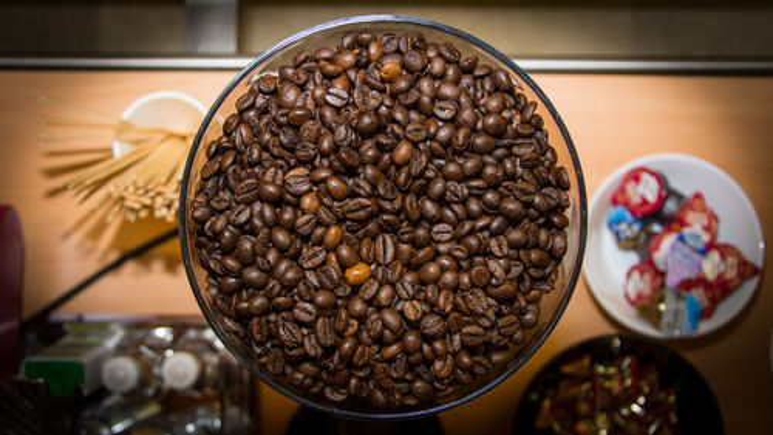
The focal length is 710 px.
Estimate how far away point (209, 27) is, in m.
0.55
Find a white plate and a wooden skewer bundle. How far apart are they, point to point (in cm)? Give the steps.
White plate: at (620, 260), depth ≈ 52.0 cm
Wooden skewer bundle: at (127, 171), depth ≈ 48.4 cm
Offset in the image plane ≈ 35.2 cm
Depth offset = 52.0 − 48.4 = 3.6 cm
Total distance = √(offset in the image plane² + depth offset²) = √(35.2² + 3.6²) = 35.4 cm
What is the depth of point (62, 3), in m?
0.70
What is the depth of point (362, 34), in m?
0.40
